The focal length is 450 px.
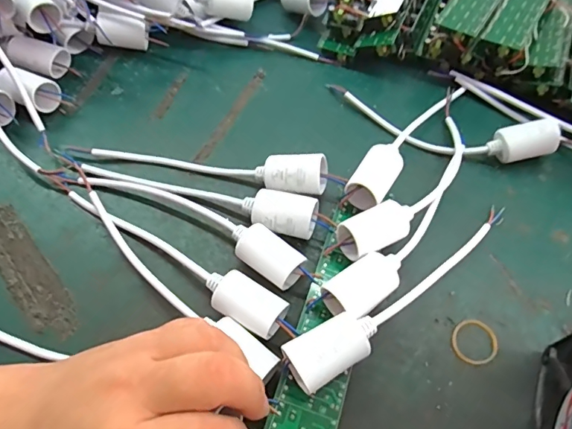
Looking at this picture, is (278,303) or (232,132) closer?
(278,303)

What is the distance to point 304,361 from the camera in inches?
9.77

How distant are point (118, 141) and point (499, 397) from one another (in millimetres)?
336

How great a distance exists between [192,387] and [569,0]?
49.8 centimetres

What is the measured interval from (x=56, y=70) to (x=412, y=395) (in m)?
0.401

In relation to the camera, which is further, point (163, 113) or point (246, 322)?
point (163, 113)

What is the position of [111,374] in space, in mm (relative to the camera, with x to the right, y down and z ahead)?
(-80, 73, 209)

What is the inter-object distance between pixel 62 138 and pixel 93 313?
0.511 ft

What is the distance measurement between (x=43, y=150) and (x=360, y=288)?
0.271 metres

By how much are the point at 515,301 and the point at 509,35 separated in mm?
230

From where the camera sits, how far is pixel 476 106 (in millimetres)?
402

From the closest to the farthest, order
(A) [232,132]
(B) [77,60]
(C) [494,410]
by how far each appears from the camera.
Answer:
1. (C) [494,410]
2. (A) [232,132]
3. (B) [77,60]

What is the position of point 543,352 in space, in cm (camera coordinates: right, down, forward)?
(16.7, 8.9, 28.8)

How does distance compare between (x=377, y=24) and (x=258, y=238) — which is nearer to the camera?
(x=258, y=238)

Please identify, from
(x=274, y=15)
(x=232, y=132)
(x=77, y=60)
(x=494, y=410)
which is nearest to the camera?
(x=494, y=410)

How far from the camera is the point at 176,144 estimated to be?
372 mm

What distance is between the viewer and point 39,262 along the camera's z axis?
0.319 metres

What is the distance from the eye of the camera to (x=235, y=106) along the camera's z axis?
1.308 feet

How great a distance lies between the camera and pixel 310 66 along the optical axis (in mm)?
433

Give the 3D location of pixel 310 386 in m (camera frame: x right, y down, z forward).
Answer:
(0.013, 0.092, 0.242)

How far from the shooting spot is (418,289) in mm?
278

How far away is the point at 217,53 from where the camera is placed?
0.441 m

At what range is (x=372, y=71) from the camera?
1.424ft
